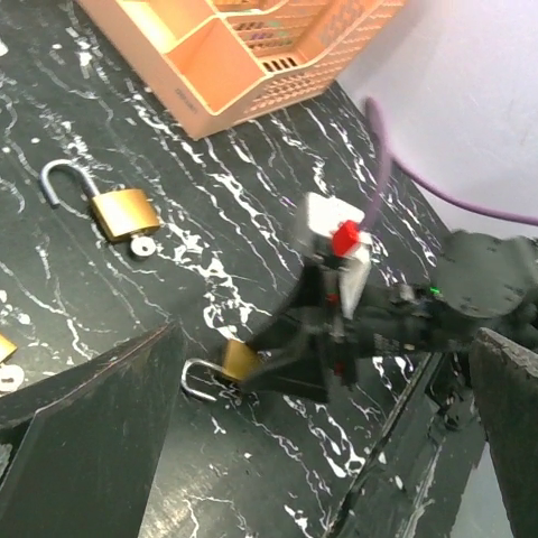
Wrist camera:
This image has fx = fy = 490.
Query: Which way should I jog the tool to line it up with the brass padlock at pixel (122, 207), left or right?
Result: Left, as far as I can tell.
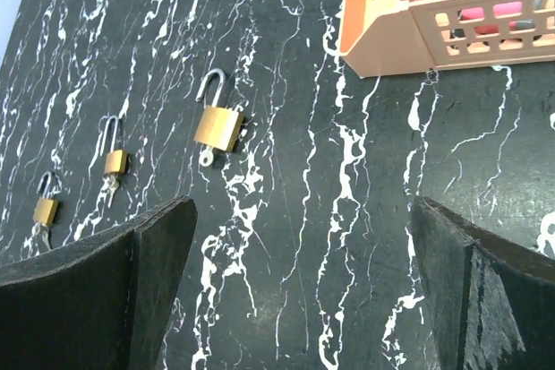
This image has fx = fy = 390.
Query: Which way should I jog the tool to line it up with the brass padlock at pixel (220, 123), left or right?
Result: Left, as far as I can tell.
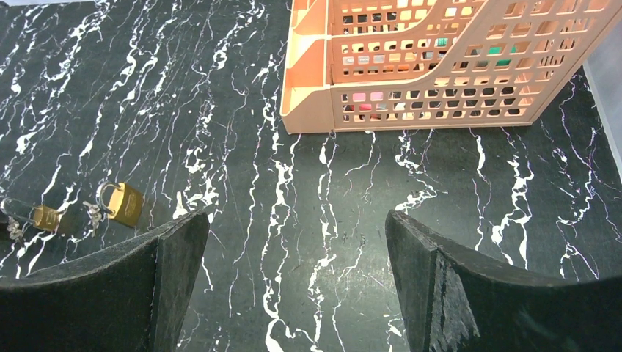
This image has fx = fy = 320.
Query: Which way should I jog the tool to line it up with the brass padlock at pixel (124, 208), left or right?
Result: Left, as far as I can tell.
